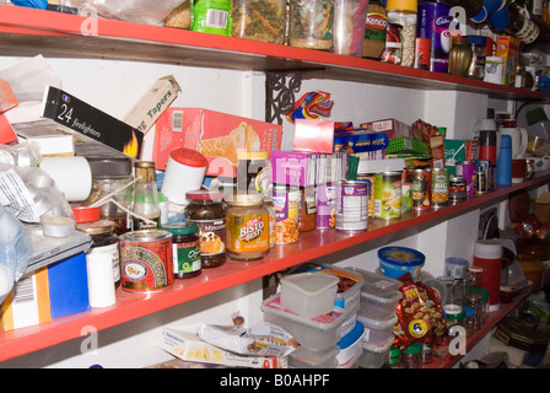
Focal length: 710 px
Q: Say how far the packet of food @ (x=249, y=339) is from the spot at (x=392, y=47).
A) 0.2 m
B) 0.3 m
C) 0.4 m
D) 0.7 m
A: D) 0.7 m
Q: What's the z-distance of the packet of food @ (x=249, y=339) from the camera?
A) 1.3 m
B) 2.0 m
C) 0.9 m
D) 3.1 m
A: A) 1.3 m
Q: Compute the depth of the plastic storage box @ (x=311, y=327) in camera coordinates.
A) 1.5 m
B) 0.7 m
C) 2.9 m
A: A) 1.5 m
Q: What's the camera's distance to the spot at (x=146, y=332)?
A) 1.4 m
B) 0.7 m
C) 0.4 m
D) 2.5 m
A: A) 1.4 m
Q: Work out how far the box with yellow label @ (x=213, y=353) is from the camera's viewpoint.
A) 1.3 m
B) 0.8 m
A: A) 1.3 m
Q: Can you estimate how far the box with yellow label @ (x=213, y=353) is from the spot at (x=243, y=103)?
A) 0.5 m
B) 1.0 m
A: A) 0.5 m
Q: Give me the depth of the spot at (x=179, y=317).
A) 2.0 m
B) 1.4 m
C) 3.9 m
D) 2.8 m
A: B) 1.4 m
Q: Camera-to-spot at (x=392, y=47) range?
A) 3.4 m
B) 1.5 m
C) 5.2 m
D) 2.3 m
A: B) 1.5 m
